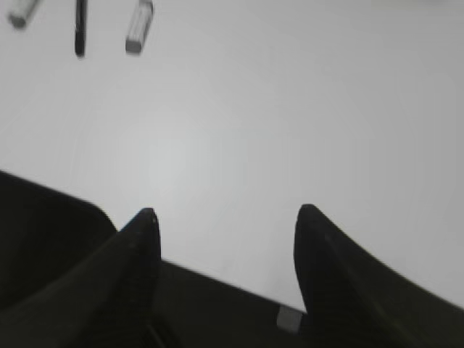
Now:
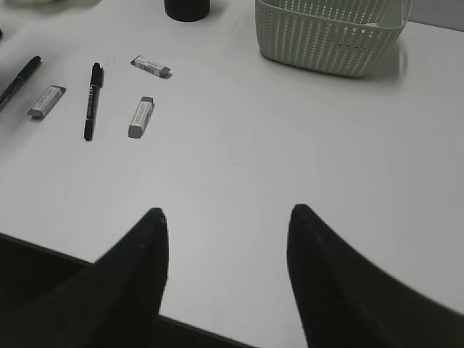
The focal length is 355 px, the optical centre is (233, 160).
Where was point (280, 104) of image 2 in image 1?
[306, 17]
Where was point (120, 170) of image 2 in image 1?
[117, 94]
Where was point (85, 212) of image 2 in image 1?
[81, 141]
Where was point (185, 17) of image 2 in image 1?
out of view
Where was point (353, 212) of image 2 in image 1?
[378, 154]
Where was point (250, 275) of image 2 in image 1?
[260, 219]
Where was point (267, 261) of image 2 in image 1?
[278, 205]
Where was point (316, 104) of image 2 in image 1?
[348, 19]
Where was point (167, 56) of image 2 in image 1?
out of view
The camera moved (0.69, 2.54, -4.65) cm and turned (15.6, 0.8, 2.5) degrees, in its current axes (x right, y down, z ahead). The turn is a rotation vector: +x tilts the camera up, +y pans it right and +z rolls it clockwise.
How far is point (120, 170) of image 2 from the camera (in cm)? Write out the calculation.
In image 1: (117, 94)
Lens distortion: small
With the camera's turn undone = (117, 94) rotated by (-15.6, -0.8, -2.5) degrees = (112, 197)
Disparity in y = 197 − 170 = 27 px
Pixels from centre = 197 − 160 = 37 px
Depth = (focal length × move down − pixels from centre × move ahead) / disparity = (355 × 2.54 − 37 × (-4.65)) / 27 = (901.7 − (-172.05)) / 27 = 1073.75 / 27 = 39.8 cm
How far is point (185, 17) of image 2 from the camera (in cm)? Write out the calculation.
In image 1: out of view, so can't triangulate
Depth ≈ 58.3 cm
